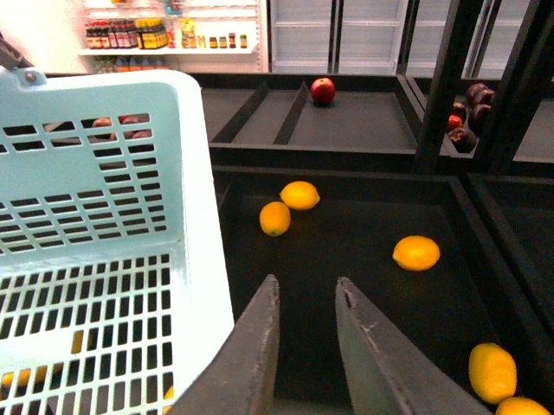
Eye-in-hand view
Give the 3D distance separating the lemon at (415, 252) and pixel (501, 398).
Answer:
Roughly 26.6 cm.
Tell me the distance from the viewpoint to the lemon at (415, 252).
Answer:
Roughly 64.9 cm.
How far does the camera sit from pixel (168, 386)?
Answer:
Roughly 29.9 cm.
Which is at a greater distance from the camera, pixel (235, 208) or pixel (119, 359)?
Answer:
Pixel (235, 208).
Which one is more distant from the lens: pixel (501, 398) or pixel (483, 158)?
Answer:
Pixel (483, 158).
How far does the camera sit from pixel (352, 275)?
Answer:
Roughly 66.3 cm.
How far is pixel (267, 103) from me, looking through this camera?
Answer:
Roughly 141.3 cm.
